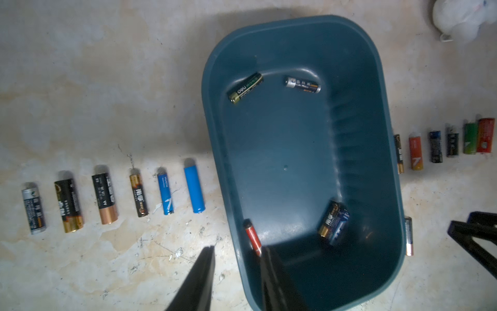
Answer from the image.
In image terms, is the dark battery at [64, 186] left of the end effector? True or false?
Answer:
True
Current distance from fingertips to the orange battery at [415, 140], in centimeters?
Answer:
~28.7 cm
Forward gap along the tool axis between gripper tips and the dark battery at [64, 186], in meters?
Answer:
~0.076 m
